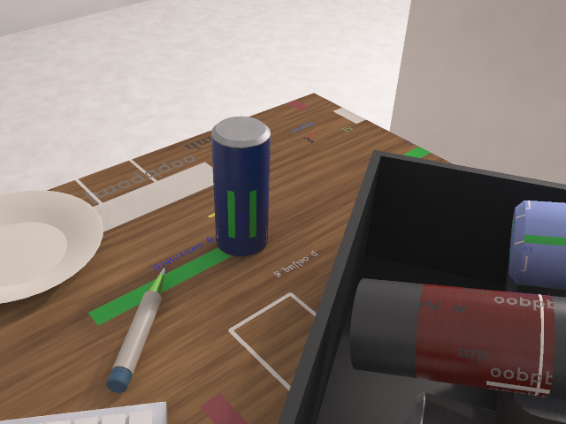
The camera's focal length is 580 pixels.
relative depth pixel 26,86 wrt the marker at 135,337 - 1791 mm.
depth to the can at 240,185 - 523 mm.
camera range to pixel 331,378 - 464 mm.
pixel 319,420 observed depth - 433 mm.
pixel 491,398 camera depth - 454 mm.
